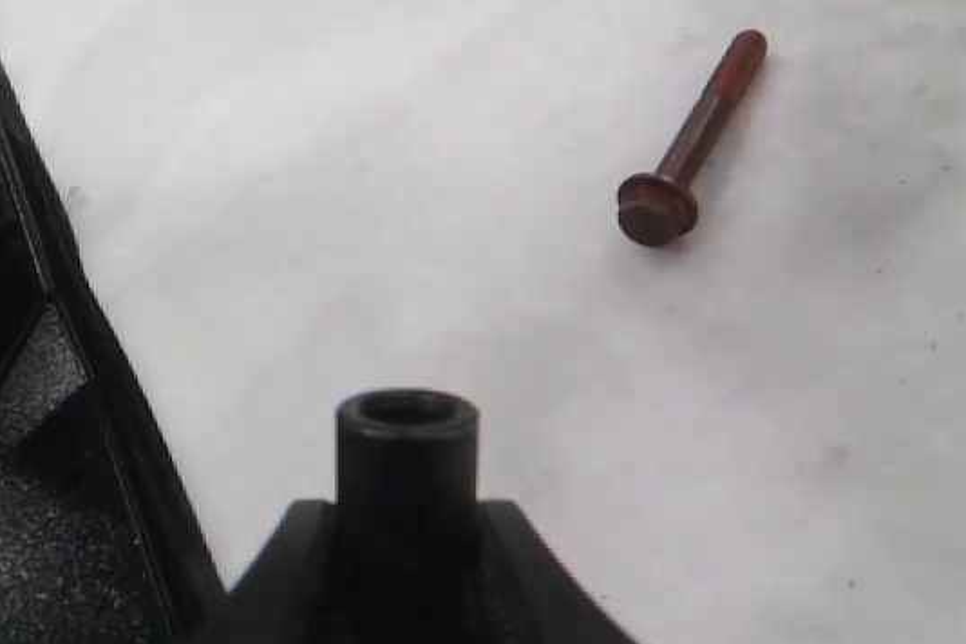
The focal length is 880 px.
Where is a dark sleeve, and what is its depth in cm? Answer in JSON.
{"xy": [407, 458], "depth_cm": 10.2}
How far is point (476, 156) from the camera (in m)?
0.270
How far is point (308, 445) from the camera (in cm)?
23.1
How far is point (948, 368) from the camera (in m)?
0.181
